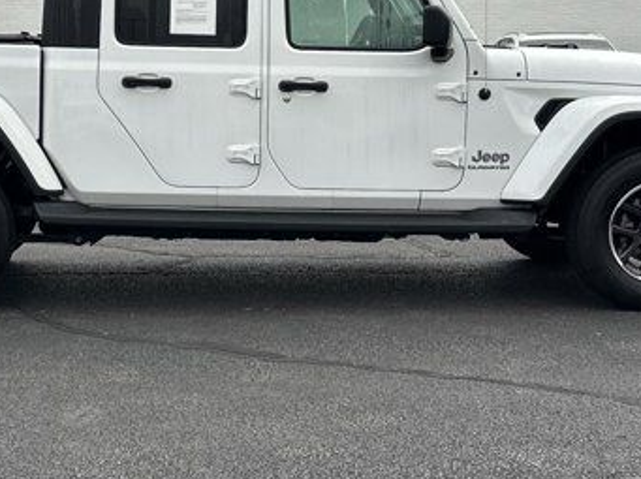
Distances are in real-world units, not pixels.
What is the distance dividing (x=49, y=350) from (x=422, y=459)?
2.20 meters

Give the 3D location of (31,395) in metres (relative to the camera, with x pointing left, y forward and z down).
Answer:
(1.26, 4.76, 0.68)

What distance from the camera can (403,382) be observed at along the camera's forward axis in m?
5.13

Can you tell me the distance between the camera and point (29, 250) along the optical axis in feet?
27.9

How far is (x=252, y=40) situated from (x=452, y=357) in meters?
2.09

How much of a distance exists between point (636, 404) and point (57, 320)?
3.08 m

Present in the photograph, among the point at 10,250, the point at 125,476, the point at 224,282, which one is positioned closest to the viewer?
the point at 125,476

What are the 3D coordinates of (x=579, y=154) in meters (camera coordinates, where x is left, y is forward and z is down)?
(-1.45, 6.42, -0.48)

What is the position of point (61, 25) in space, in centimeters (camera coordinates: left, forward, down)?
(144, 606, -119)

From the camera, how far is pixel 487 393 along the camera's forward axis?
499cm

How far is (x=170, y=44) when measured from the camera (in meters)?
6.18

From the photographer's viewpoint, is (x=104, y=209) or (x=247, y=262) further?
(x=247, y=262)

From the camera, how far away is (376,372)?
527 centimetres

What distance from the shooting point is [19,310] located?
20.8ft

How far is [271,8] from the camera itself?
6239 millimetres

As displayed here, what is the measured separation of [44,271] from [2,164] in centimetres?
141

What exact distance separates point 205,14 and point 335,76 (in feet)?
2.66

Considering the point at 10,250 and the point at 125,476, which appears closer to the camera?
the point at 125,476

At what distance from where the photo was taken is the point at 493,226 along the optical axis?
21.0 ft

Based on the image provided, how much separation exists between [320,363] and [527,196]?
5.81 feet

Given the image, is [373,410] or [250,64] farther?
[250,64]

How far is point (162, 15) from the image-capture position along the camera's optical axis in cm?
618

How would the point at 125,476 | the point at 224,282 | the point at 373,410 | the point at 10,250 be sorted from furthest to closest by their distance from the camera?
the point at 224,282 → the point at 10,250 → the point at 373,410 → the point at 125,476
